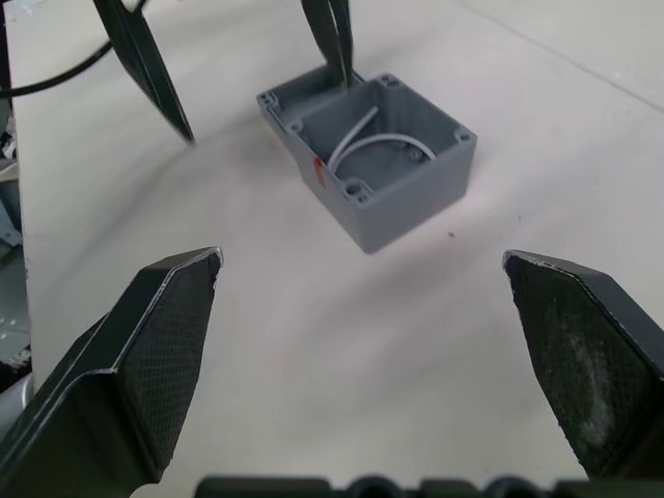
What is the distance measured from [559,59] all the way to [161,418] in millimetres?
319

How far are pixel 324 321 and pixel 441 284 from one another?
58mm

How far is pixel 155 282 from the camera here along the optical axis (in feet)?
0.241

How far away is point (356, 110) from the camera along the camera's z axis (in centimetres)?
24.1

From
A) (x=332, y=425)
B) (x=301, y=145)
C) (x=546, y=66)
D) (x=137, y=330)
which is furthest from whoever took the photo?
(x=546, y=66)

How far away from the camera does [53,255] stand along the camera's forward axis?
25.5cm

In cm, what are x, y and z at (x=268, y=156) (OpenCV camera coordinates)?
(-4.5, -6.0, 27.0)

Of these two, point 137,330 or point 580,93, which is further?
point 580,93

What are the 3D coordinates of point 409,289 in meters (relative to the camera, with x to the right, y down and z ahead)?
(0.034, 0.020, 0.197)

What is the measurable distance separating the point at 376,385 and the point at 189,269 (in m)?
0.111

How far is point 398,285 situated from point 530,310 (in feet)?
0.356

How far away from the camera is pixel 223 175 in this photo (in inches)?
10.52

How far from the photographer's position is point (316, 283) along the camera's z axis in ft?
0.684

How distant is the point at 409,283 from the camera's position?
19.9 cm

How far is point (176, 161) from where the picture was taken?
0.932 ft

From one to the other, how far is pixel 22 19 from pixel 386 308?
0.578 metres

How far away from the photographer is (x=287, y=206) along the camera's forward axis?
0.795 feet

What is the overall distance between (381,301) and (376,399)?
0.154 ft

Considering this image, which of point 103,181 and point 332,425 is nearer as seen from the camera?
point 332,425

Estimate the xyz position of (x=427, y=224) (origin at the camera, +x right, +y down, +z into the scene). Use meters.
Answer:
(0.048, -0.012, 0.218)

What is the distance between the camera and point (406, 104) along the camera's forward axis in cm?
23.1

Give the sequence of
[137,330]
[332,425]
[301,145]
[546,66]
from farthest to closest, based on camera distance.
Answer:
[546,66] > [301,145] > [332,425] > [137,330]

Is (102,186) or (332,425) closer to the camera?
(332,425)
